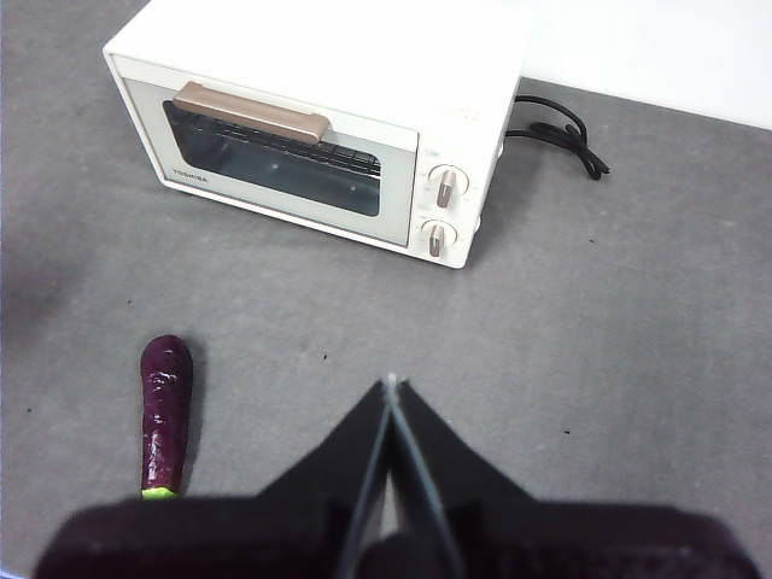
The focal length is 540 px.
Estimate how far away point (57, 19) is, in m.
0.830
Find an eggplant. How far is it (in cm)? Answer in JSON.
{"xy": [164, 414], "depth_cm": 47.9}
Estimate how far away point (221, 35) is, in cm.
50.0
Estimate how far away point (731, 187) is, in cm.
72.4
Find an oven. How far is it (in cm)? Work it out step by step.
Position in the image: (327, 121)
Opposite edges: (115, 36), (500, 141)
Size in the image = √((500 - 115)² + (141 - 36)²) = 399 px
Real size ≈ 35.6 cm
Depth = focal length · real size / size in the image = 540 · 35.6 / 399 = 48.2 cm
